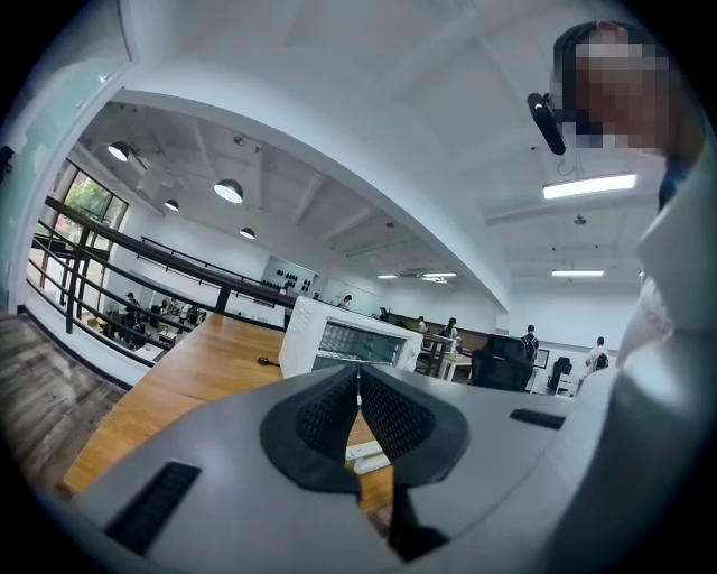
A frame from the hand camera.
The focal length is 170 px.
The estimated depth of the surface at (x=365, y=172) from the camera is 140.2 cm.
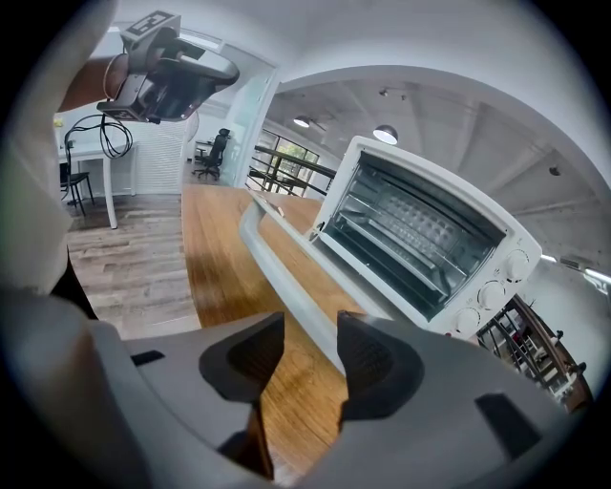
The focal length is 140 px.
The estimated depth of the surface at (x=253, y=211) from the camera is 16.2 cm.
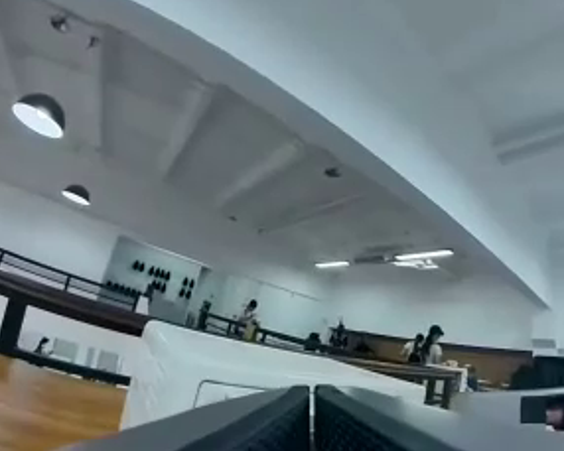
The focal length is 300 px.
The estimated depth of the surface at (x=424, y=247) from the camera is 513.2 cm.
